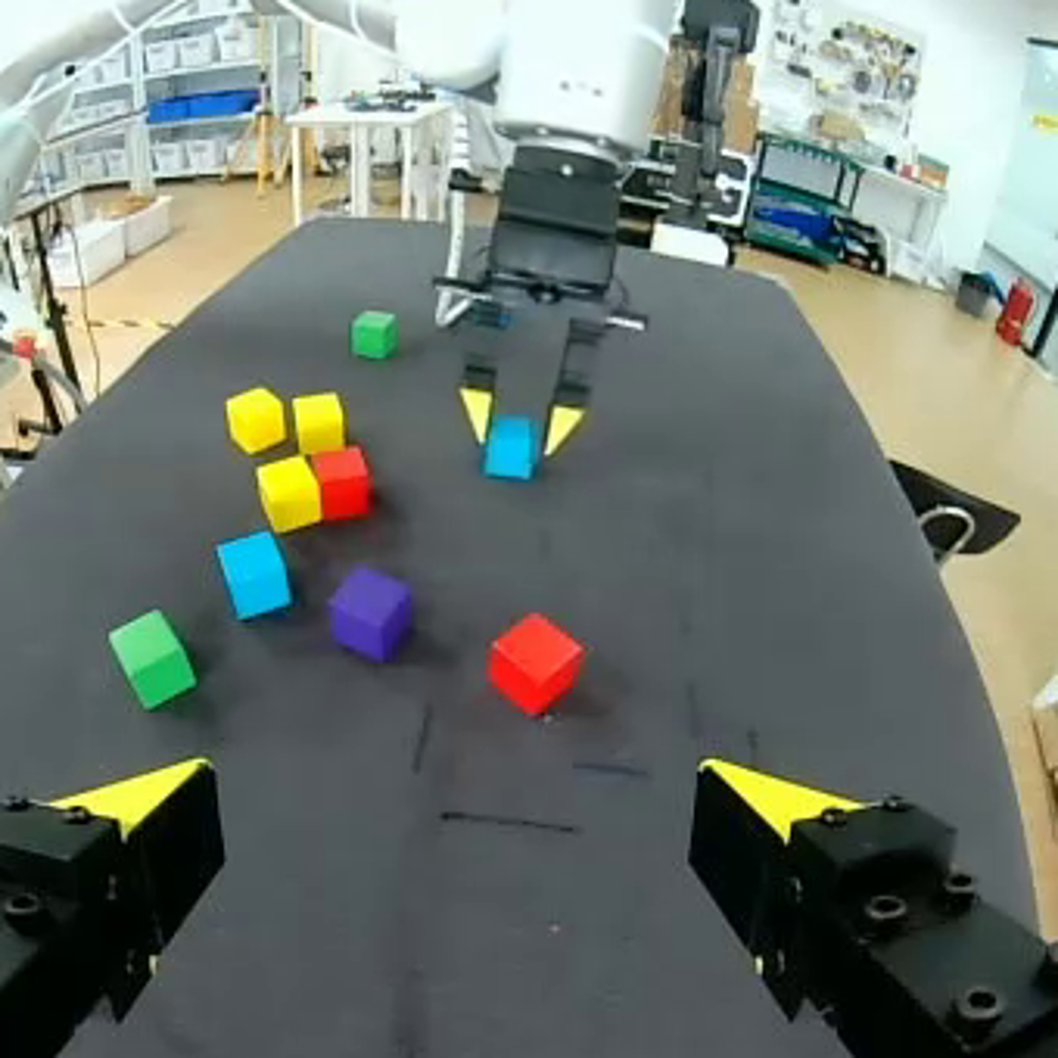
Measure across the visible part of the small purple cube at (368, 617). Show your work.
Physical size ≈ 3.8 cm
Edge pixels: (354, 647), (389, 577)
Size in the image = √((389 − 354)² + (647 − 577)²) = 78 px
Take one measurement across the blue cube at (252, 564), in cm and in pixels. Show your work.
Physical size ≈ 3.9 cm
Edge pixels: (244, 539), (268, 610)
Size in the image = √((268 − 244)² + (610 − 539)²) = 75 px
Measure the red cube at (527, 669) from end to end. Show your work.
Physical size ≈ 4.0 cm
Edge pixels: (504, 693), (565, 632)
Size in the image = √((565 − 504)² + (693 − 632)²) = 86 px
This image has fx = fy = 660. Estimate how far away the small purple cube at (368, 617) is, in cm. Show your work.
Depth = focal length × physical size ÷ size in the image = 660 × 3.8 ÷ 78 = 32.2 cm
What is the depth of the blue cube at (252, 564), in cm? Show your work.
Depth = focal length × physical size ÷ size in the image = 660 × 3.9 ÷ 75 = 34.3 cm
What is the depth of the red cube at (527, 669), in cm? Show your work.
Depth = focal length × physical size ÷ size in the image = 660 × 4.0 ÷ 86 = 30.7 cm
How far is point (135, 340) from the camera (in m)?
2.209
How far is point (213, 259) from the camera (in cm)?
281.8
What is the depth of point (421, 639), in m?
0.328
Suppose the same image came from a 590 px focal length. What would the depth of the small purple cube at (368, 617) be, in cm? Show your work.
Depth = focal length × physical size ÷ size in the image = 590 × 3.8 ÷ 78 = 28.7 cm
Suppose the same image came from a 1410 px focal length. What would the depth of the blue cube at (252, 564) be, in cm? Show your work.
Depth = focal length × physical size ÷ size in the image = 1410 × 3.9 ÷ 75 = 73.3 cm
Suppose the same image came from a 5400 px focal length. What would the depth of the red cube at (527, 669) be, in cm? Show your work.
Depth = focal length × physical size ÷ size in the image = 5400 × 4.0 ÷ 86 = 251.2 cm
